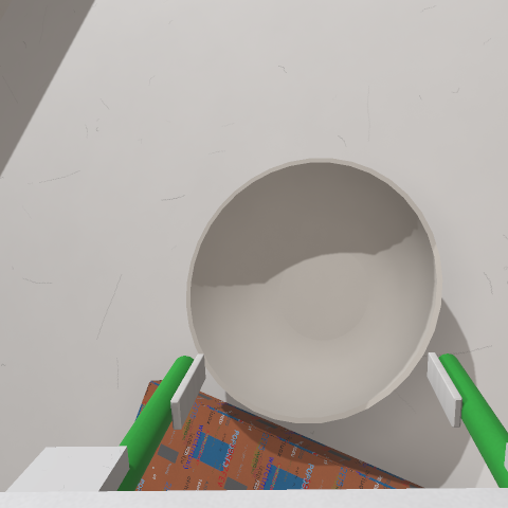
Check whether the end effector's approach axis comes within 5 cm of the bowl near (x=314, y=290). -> Yes.
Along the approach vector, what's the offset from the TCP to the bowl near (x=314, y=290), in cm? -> 15.5 cm.
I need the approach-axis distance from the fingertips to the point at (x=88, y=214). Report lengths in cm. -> 24.4 cm.
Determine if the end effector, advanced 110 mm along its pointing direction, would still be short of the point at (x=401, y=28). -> Yes.
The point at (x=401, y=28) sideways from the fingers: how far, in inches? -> Right by 2.6 in.
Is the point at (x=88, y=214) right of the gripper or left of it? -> Left.
